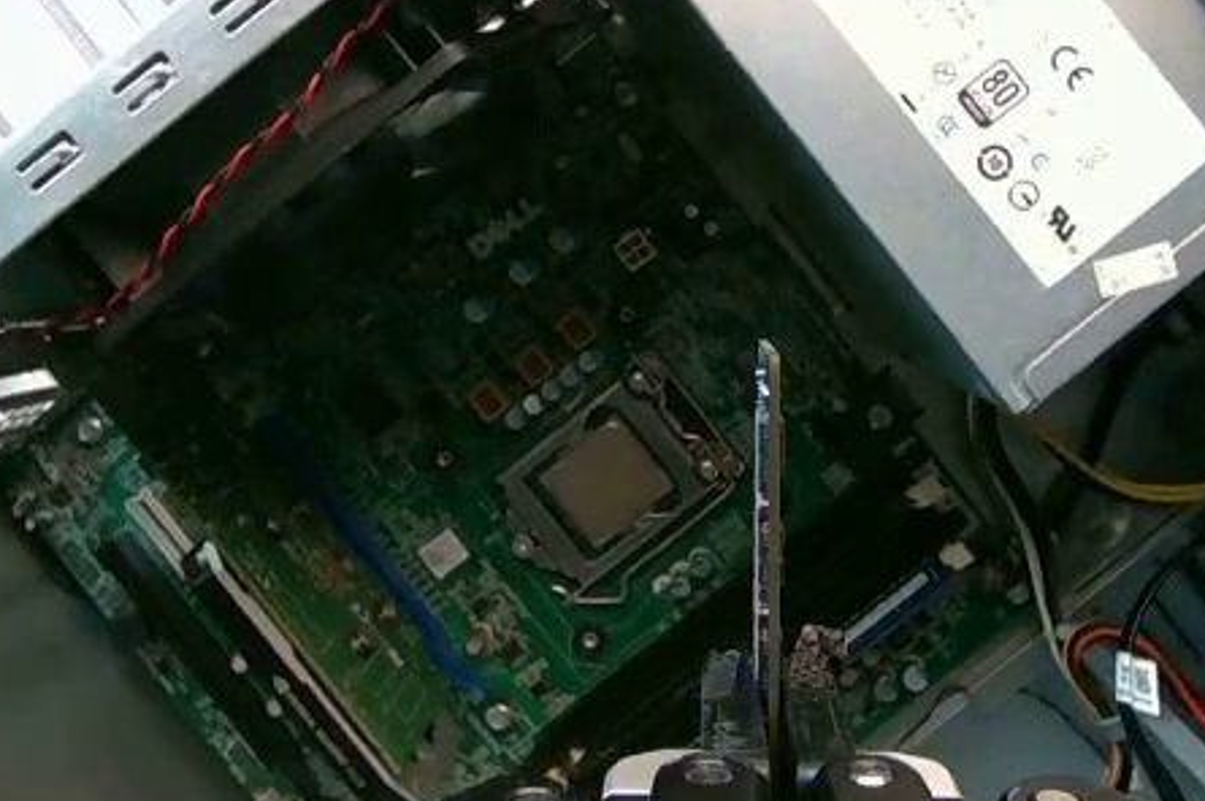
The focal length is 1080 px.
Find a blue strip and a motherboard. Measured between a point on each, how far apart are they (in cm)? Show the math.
Blue strip: at (280, 437), depth ≈ 34.1 cm
Motherboard: at (407, 491), depth ≈ 34.6 cm
Gap in the image plane ≈ 4.3 cm
Depth gap = 34.6 − 34.1 = 0.5 cm
Total distance = √(gap in the image plane² + depth gap²) = √(4.3² + 0.5²) = 4.3 cm
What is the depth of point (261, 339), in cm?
34.5
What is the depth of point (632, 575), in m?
0.344
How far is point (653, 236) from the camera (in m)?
0.344
